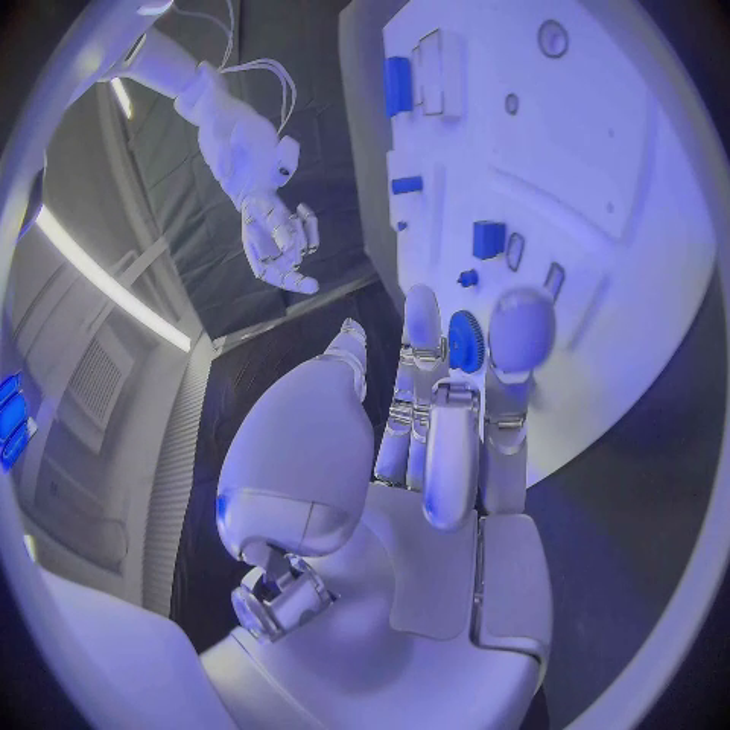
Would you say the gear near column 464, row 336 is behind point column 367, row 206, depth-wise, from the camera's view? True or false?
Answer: false
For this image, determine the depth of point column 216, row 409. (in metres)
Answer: Depth: 1.013 metres.
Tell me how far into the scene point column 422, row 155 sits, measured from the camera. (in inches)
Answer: It's 8.1 inches away.
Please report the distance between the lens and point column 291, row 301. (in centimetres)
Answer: It's about 131.3 centimetres away.
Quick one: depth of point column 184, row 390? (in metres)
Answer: 1.229 metres from the camera.
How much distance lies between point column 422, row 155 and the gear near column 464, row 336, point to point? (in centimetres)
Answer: approx 19.2 centimetres
